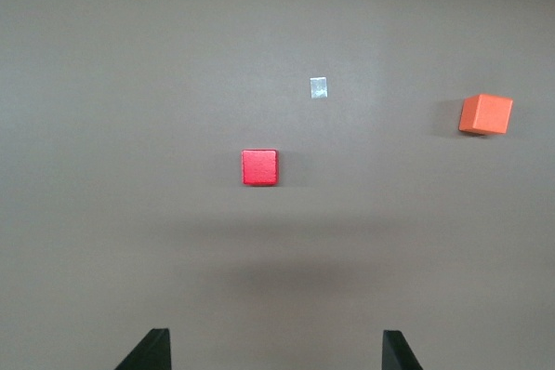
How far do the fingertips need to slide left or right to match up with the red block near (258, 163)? Roughly 0.049 m left.
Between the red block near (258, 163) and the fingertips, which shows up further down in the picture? The fingertips are further down in the picture.
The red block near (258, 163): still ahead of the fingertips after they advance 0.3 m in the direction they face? Yes
